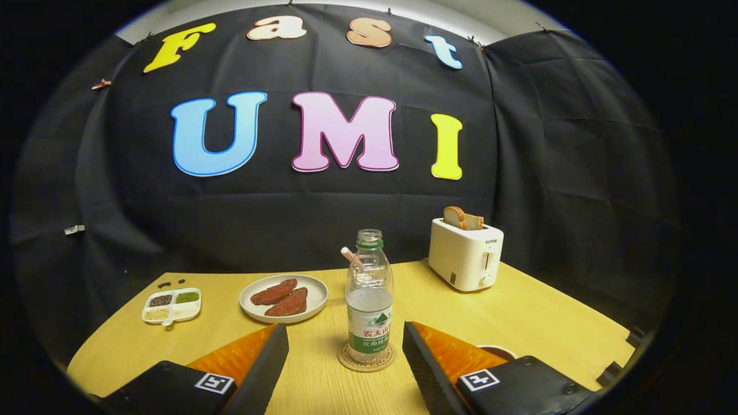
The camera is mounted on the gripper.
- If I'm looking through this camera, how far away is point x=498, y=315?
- about 37.2 centimeters
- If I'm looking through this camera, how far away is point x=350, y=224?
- about 70.7 centimeters
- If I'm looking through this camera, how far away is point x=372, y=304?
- about 23.4 centimeters
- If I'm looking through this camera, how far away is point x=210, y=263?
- about 54.8 centimeters
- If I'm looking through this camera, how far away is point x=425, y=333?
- about 11.5 centimeters
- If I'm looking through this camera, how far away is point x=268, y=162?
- about 59.6 centimeters
